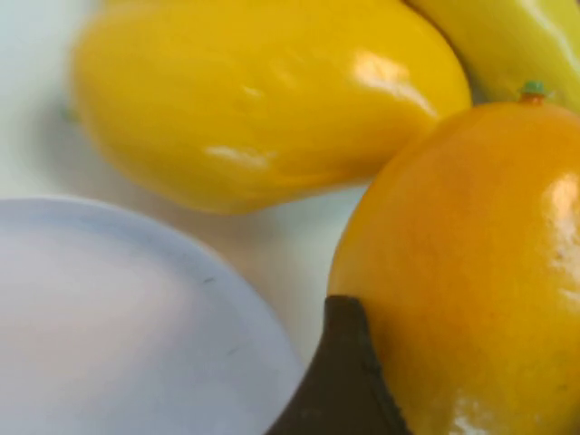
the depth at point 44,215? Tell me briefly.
The range from the camera to point 44,215 is 0.20 metres.
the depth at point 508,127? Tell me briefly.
The range from the camera to point 508,127 is 0.12 metres.
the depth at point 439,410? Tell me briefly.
The range from the camera to point 439,410 is 0.11 metres.
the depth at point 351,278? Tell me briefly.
The range from the camera to point 351,278 is 0.12 metres.
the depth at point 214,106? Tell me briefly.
The range from the camera to point 214,106 is 0.15 metres.
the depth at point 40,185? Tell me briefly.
The range from the camera to point 40,185 is 0.20 metres.
